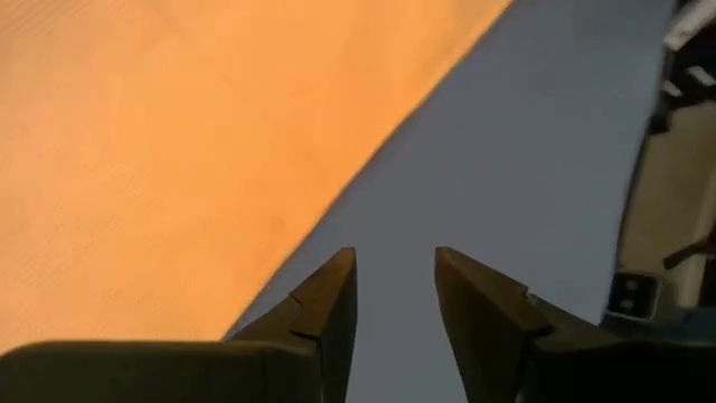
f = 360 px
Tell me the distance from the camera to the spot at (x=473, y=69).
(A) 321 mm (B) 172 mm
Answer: (A) 321 mm
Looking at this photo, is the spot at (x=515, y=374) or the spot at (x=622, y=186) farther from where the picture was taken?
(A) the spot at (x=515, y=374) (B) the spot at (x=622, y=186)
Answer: (B) the spot at (x=622, y=186)
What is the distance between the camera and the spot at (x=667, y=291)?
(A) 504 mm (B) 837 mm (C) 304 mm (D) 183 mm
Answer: (C) 304 mm
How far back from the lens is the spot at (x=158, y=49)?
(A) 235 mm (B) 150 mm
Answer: (A) 235 mm
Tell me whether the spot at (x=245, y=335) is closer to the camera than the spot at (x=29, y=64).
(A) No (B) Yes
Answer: (B) Yes
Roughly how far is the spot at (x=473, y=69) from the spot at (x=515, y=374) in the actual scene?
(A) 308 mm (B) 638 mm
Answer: (A) 308 mm
